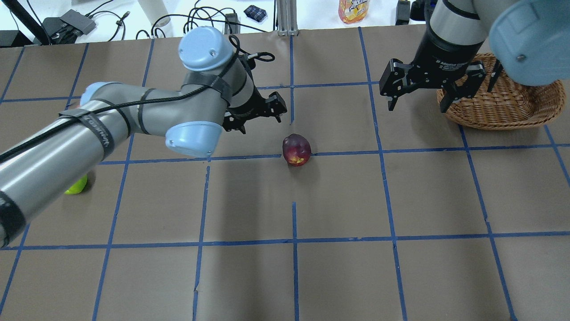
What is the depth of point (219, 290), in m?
0.74
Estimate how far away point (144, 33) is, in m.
1.19
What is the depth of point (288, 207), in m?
0.82
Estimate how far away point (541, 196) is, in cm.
79.8
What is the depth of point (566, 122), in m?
0.88
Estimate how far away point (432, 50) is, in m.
0.42
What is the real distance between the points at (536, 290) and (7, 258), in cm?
130.2
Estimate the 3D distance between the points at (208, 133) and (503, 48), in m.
0.37
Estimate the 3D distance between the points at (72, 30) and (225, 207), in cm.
101.0
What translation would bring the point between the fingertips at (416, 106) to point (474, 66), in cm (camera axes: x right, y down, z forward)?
4.8, -4.4, -9.4
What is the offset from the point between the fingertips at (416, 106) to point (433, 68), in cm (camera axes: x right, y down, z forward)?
-2.9, -3.1, -12.6
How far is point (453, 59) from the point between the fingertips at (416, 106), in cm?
15.7
